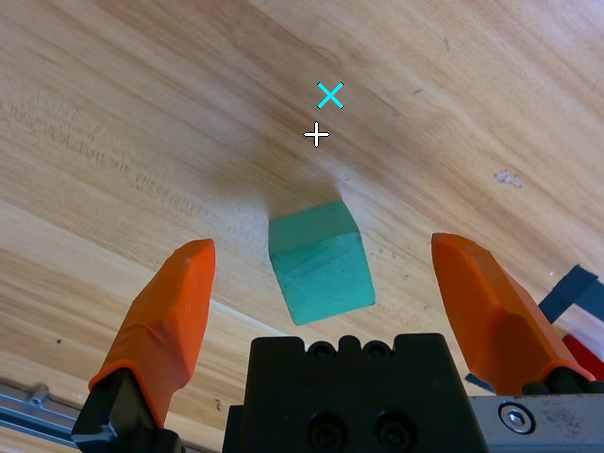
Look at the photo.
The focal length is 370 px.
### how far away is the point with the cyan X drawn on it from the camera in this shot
Approx. 0.175 metres

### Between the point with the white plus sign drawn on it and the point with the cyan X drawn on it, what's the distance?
Approx. 0.019 metres

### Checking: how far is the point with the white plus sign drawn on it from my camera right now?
Approx. 0.181 metres

